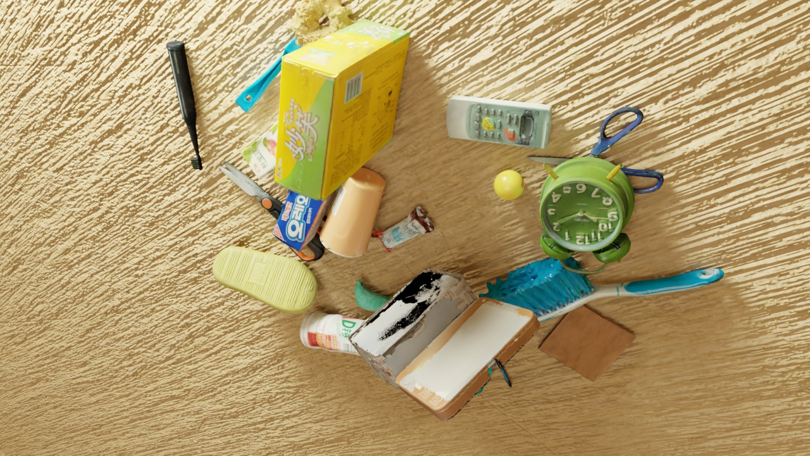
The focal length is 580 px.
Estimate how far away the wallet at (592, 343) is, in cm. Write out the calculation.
Opposite edges: (557, 323), (616, 358)
True size across the view: about 10.4 cm
Size in pixels = sqrt((616 - 557)^2 + (358 - 323)^2) = 69 px
Depth = focal length * true size / size in pixels = 580 * 10.4 / 69 = 87.4 cm
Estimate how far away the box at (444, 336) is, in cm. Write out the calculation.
Opposite edges: (422, 406), (521, 307)
True size across the view: about 19.5 cm
Size in pixels = sqrt((521 - 422)^2 + (406 - 307)^2) = 140 px
Depth = focal length * true size / size in pixels = 580 * 19.5 / 140 = 80.8 cm
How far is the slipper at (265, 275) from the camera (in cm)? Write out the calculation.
Opposite edges: (215, 256), (316, 296)
True size across the view: about 19.2 cm
Size in pixels = sqrt((316 - 215)^2 + (296 - 256)^2) = 109 px
Depth = focal length * true size / size in pixels = 580 * 19.2 / 109 = 102.2 cm
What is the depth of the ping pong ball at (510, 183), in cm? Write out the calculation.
Opposite edges: (493, 185), (524, 185)
True size across the view: about 4.2 cm
Size in pixels = 524 - 493 = 31 px
Depth = focal length * true size / size in pixels = 580 * 4.2 / 31 = 78.6 cm
